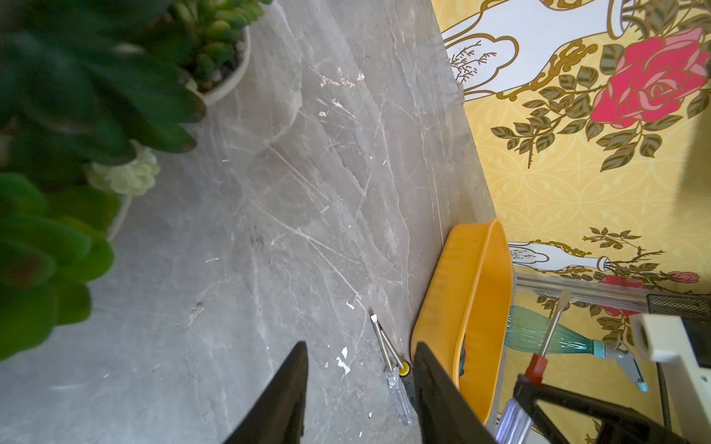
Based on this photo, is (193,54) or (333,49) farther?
(333,49)

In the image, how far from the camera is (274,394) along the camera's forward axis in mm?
68

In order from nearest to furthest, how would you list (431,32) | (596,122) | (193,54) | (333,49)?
(193,54), (333,49), (431,32), (596,122)

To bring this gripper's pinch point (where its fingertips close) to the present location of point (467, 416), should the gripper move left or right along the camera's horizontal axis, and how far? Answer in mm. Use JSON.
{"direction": "right", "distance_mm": 27}

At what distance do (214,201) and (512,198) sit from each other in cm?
64.8

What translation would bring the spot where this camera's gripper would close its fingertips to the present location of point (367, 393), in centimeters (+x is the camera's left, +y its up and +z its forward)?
(-1.0, -12.0, 15.8)

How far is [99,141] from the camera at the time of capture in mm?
69

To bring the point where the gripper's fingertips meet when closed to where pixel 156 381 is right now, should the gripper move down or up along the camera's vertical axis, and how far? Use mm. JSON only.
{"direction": "down", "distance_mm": 32}

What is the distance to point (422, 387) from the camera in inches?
2.91

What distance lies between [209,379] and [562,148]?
2.006 feet

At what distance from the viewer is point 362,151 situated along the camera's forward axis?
0.824ft

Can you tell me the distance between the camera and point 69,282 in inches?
2.90

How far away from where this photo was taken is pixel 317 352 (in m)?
0.21

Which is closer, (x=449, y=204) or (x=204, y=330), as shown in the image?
(x=204, y=330)

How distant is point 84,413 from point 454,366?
0.27 m

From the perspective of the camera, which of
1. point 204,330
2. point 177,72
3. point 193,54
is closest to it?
point 177,72

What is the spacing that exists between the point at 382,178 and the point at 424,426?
0.22 meters

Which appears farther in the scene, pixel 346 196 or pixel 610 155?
pixel 610 155

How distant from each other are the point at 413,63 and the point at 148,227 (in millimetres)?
329

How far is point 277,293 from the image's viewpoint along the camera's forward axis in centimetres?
18.3

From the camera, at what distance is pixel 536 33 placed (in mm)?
366

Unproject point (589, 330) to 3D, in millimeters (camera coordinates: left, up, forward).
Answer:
(-624, -291, 668)

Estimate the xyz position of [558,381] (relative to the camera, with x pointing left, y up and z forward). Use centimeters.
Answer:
(-51.4, -40.0, 63.6)

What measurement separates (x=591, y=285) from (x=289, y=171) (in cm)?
89.4

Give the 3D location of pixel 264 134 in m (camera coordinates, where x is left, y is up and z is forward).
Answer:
(0.066, 0.054, 0.175)

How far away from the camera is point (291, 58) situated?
19.2 centimetres

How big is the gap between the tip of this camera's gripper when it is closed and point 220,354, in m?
0.11
